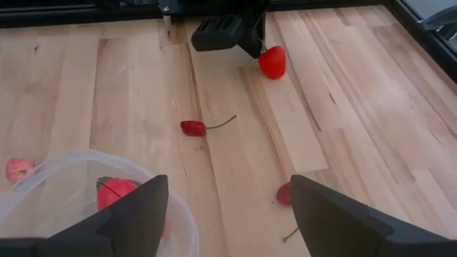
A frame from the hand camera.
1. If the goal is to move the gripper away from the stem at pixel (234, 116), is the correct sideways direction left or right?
left
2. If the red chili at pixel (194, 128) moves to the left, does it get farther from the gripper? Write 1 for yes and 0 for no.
1
